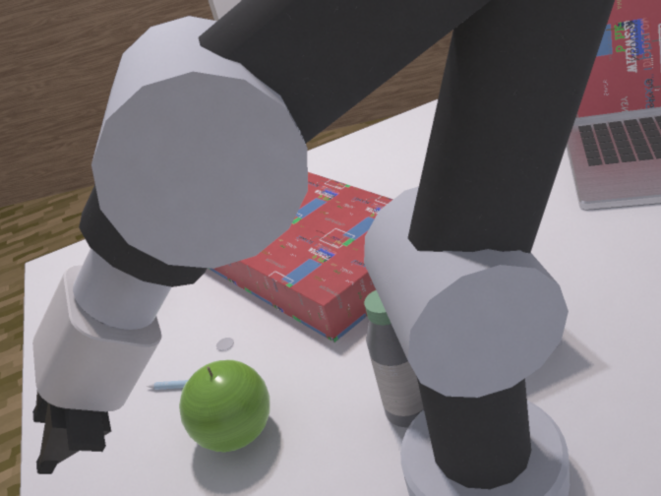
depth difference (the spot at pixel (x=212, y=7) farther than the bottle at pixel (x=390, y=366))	122 cm
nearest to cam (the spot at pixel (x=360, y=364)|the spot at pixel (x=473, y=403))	the spot at pixel (x=473, y=403)
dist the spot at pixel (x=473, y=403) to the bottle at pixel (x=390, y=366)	12 cm
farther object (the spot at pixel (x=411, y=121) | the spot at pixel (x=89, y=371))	the spot at pixel (x=411, y=121)
